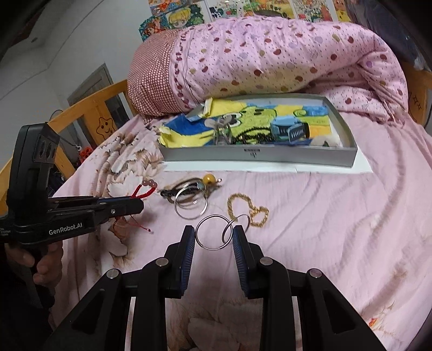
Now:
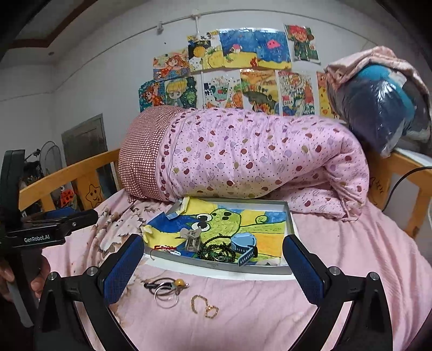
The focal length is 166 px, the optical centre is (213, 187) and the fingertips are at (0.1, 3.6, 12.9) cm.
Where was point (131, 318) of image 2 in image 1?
[141, 241]
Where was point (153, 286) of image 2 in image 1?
[173, 193]
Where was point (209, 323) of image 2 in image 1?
[257, 234]
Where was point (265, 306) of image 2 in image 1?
[332, 203]
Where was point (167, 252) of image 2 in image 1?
[191, 148]
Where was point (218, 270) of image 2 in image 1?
[259, 161]
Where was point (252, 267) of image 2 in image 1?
[306, 150]
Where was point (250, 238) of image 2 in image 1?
[294, 119]
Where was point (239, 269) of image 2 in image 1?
[287, 157]
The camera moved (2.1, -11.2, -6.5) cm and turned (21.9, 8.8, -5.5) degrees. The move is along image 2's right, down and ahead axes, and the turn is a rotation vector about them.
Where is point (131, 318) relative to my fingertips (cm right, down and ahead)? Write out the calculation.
Same point in image 1: (141, 241)
Lens distortion: too large to triangulate
Estimated depth ≈ 19.9 cm
Right of the camera ≈ -14.7 cm
Down from the camera ≈ 23.4 cm
Offset = (right, down, depth) - fingertips = (-14.7, 23.4, 19.9) - (0.1, 3.6, 12.9) = (-14.8, 19.8, 7.0) cm
Between the fingers? no
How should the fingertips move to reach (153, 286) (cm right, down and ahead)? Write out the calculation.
Same point in image 1: (173, 193)
Lens distortion: too large to triangulate
Estimated depth ≈ 27.4 cm
Right of the camera ≈ -12.0 cm
Down from the camera ≈ 19.8 cm
Offset = (right, down, depth) - fingertips = (-12.0, 19.8, 27.4) - (0.1, 3.6, 12.9) = (-12.1, 16.2, 14.5) cm
Between the fingers? no
